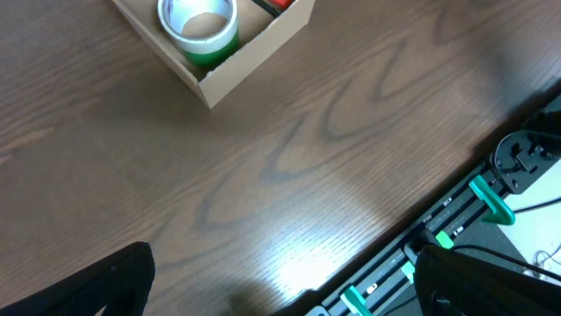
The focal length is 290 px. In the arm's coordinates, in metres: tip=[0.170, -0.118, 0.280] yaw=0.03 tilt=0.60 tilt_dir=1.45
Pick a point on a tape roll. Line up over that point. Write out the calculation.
Tape roll: pixel (207, 51)
Where the gripper would land: (260, 212)
Offset right in the picture ~ -0.067 m
Offset up in the picture ~ 0.191 m
Picture right, in the arm's axes = (cos(yaw), sin(yaw)) = (cos(0.03), sin(0.03)) = (1.000, 0.030)
Picture up, in the arm's axes = (-sin(yaw), cos(yaw)) = (-0.030, 1.000)
Move = offset right * picture right + offset up * picture up = -0.067 * (1.000, 0.030) + 0.191 * (-0.030, 1.000) = (-0.073, 0.189) m
Goal = tip + move = (0.170, -0.118) + (-0.073, 0.189) = (0.097, 0.071) m
Distance to move = sqrt((-0.073)**2 + 0.189**2) = 0.203 m
Lined up already (within 0.02 m)? 0.203 >= 0.02, so no
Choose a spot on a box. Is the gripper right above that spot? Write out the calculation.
Box: pixel (266, 32)
Where the gripper would land: (260, 212)
Offset right in the picture ~ 0.001 m
Offset up in the picture ~ 0.202 m
Picture right, in the arm's axes = (cos(yaw), sin(yaw)) = (cos(0.03), sin(0.03)) = (1.000, 0.030)
Picture up, in the arm's axes = (-sin(yaw), cos(yaw)) = (-0.030, 1.000)
Move = offset right * picture right + offset up * picture up = 0.001 * (1.000, 0.030) + 0.202 * (-0.030, 1.000) = (-0.005, 0.202) m
Goal = tip + move = (0.170, -0.118) + (-0.005, 0.202) = (0.165, 0.084) m
Distance to move = sqrt((-0.005)**2 + 0.202**2) = 0.202 m
Lined up (within 0.02 m)? 0.202 >= 0.02, so no
